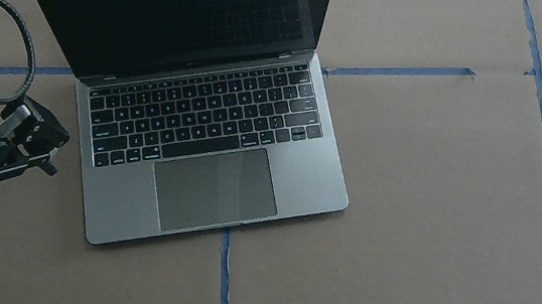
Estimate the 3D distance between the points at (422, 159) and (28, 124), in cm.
52.6
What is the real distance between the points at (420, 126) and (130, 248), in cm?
38.3
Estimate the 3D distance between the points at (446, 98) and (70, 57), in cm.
48.2
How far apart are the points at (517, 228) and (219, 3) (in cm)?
45.8
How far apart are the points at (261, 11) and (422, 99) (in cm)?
23.4
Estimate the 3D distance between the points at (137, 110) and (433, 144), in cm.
36.5
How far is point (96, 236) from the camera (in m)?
0.817
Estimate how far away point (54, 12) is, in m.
0.923
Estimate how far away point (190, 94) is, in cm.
87.5
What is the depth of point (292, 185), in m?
0.831
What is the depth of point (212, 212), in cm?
82.2
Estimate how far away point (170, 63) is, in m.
0.891
